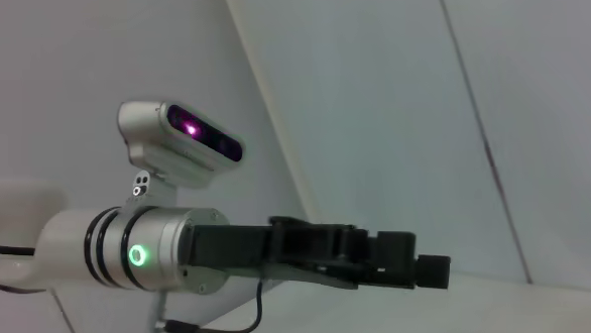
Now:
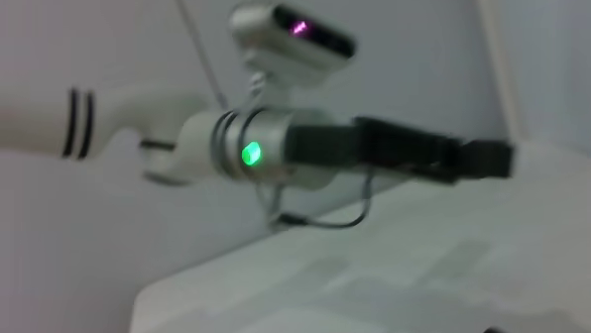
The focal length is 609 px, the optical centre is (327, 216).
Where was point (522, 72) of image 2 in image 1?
[322, 201]
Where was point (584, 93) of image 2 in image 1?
[373, 212]
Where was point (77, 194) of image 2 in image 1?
out of view
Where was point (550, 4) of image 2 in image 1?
[332, 142]
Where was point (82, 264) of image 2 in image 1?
out of view
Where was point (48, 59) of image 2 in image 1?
out of view
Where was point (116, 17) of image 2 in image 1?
out of view
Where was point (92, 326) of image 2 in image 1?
out of view
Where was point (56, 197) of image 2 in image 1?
out of view
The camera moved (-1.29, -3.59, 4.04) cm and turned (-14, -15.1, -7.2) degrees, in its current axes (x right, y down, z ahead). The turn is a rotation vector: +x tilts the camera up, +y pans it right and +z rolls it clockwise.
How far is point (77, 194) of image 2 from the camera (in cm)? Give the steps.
Same point in image 1: out of view, so can't triangulate
Estimated depth ≈ 74.8 cm
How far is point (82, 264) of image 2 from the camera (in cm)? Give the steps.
Same point in image 1: out of view, so can't triangulate
Estimated depth ≈ 78.2 cm
